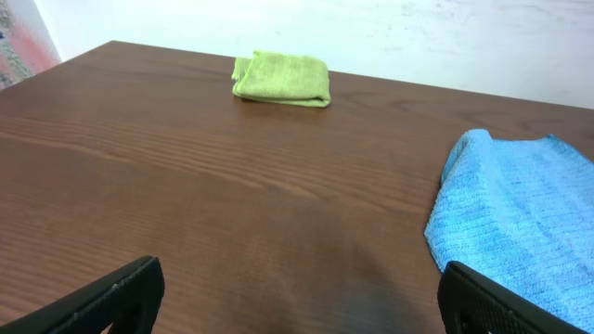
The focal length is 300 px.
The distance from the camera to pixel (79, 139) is 38 centimeters.
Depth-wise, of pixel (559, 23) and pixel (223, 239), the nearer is pixel (223, 239).
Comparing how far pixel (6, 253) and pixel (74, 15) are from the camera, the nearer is pixel (6, 253).
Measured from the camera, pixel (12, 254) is 25 centimeters away.
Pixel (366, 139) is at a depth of 42 centimeters.
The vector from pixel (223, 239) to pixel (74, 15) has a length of 73 centimeters.
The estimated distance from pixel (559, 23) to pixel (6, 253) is 80 centimeters.
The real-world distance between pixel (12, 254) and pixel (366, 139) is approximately 39 centimeters.
